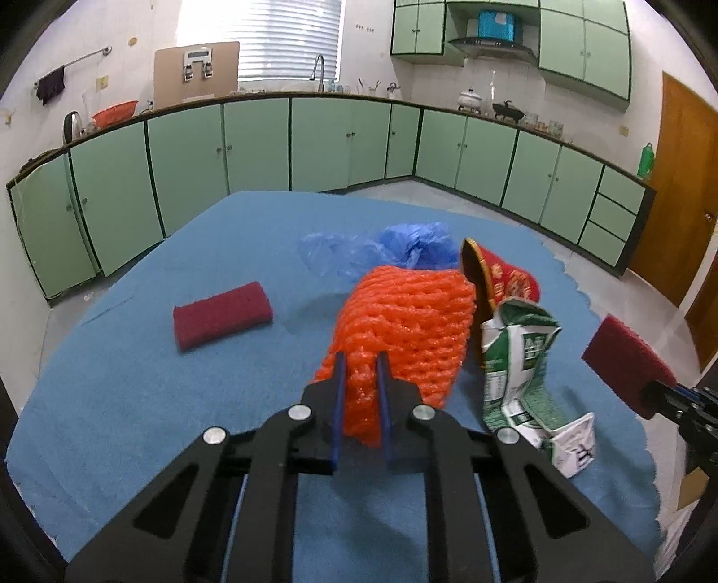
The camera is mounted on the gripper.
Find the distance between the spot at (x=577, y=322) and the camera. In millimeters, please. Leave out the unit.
229
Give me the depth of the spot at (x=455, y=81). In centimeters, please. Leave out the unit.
212.3
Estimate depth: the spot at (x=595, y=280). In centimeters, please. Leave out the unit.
133.9
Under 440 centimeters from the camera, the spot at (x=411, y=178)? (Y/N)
Y.
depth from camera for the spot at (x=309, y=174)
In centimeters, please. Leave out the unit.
172.7
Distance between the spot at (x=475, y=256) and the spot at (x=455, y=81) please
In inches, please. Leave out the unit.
120.7
